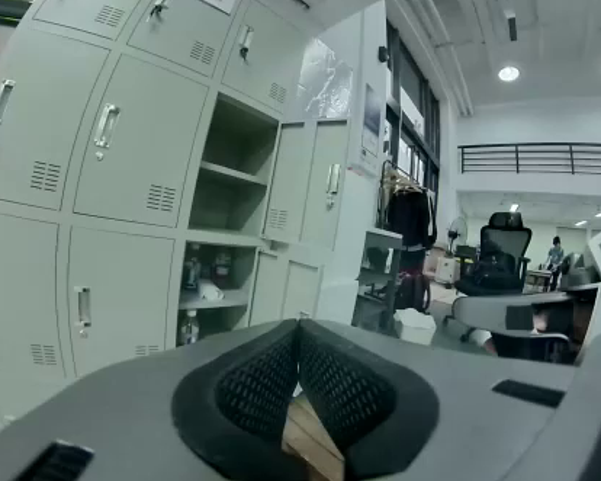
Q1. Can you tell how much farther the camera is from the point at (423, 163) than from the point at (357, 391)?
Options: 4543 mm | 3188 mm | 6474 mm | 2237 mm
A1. 4543 mm

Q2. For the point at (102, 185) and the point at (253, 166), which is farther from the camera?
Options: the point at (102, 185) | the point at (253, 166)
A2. the point at (253, 166)

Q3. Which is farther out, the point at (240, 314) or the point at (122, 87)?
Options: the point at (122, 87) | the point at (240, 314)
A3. the point at (240, 314)

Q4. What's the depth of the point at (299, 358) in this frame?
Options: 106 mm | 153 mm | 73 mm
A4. 106 mm

